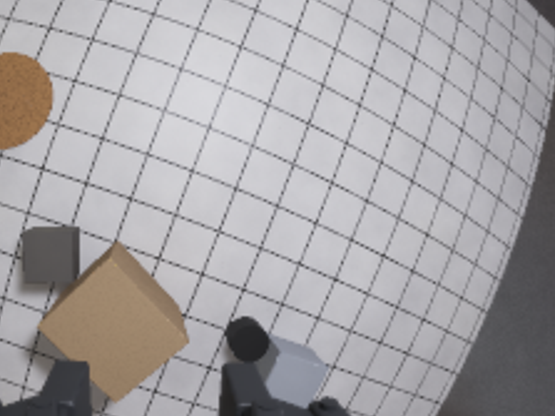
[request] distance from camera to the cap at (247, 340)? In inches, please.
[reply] Approx. 15.0 in.
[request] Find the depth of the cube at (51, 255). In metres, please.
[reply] Approx. 0.311 m.
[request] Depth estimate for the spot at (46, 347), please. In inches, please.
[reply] Approx. 13.8 in.
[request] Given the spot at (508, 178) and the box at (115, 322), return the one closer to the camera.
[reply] The box at (115, 322).
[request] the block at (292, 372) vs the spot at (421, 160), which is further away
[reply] The spot at (421, 160).
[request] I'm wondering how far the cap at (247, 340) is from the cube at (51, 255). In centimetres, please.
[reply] Approx. 19.0 cm.
